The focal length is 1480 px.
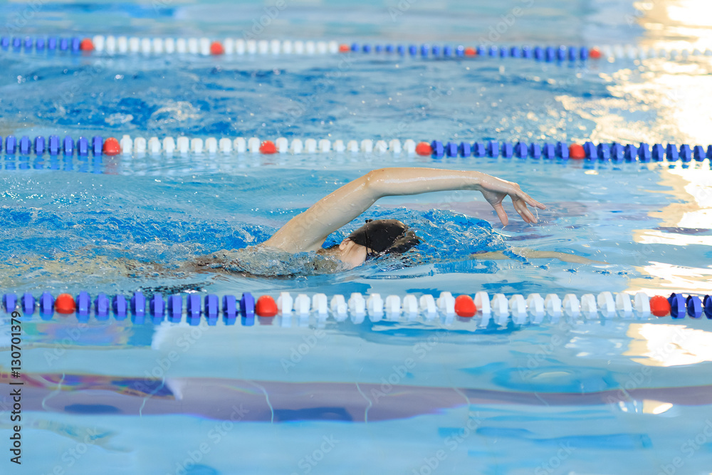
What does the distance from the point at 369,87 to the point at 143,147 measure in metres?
3.15

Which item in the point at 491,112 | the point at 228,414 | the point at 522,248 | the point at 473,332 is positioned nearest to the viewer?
the point at 228,414

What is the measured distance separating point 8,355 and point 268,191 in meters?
3.51

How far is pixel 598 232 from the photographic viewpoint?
7395 millimetres

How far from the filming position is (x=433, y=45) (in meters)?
14.5

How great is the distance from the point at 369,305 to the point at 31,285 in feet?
4.36

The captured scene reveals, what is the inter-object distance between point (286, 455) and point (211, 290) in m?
1.69

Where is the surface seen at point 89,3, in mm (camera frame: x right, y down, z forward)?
(-3224, -2832, 17922)

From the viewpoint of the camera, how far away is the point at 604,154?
31.9 ft

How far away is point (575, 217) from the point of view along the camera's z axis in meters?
7.81

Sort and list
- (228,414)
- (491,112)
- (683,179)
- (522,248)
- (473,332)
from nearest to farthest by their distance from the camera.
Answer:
(228,414) < (473,332) < (522,248) < (683,179) < (491,112)

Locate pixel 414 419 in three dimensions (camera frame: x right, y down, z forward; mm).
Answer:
(186, 585, 4754)

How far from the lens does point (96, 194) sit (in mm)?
7875

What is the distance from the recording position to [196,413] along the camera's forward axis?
470 cm

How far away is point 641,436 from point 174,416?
4.84ft

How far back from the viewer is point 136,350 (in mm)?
5254

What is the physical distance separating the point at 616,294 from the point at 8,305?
8.01 feet

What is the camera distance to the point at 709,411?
4891 mm

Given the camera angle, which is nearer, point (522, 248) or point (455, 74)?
point (522, 248)

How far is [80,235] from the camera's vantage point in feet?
22.4

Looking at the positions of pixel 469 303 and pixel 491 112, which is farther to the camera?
pixel 491 112

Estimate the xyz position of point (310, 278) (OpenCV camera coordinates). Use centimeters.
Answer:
(-19, 17, 624)
